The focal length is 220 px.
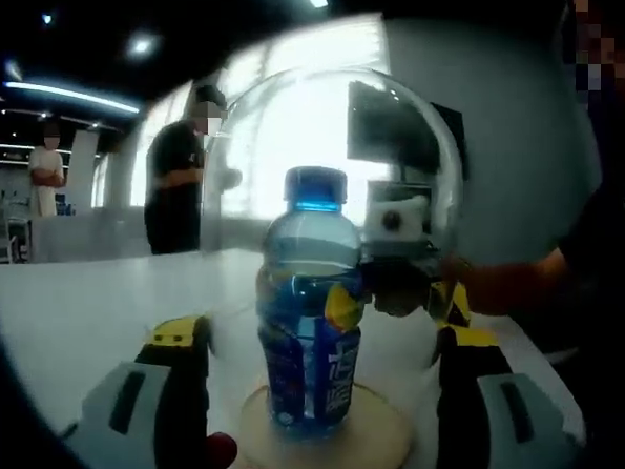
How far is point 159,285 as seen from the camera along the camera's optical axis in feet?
1.602

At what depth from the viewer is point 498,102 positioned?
2.565 feet

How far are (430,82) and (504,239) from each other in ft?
3.486

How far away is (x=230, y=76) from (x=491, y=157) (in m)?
2.497

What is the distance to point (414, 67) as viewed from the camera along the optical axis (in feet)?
3.488

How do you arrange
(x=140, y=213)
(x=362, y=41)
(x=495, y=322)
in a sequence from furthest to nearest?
(x=140, y=213) > (x=362, y=41) > (x=495, y=322)

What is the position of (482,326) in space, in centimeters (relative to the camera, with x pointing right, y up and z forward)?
(33.5, -18.8, 31.8)

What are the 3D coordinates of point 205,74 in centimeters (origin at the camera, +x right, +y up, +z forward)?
(-143.9, 204.9, 207.5)

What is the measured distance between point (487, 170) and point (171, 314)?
1433 millimetres

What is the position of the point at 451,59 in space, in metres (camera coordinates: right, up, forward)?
(0.905, 1.178, 0.913)

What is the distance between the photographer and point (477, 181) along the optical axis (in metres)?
0.936

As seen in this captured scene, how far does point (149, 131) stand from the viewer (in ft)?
8.542

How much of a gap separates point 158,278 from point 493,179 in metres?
1.542

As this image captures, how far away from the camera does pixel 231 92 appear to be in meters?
1.828

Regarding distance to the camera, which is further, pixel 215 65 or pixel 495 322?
pixel 215 65

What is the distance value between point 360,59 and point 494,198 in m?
1.319

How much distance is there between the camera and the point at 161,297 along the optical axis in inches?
16.64

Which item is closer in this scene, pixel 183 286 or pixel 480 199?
pixel 183 286

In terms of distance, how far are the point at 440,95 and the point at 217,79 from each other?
2327 mm

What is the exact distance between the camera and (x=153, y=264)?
67.4 cm

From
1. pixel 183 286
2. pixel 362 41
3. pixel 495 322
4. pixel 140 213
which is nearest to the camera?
pixel 495 322

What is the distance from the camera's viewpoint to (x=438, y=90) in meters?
1.004

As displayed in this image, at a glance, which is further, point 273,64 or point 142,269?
point 273,64
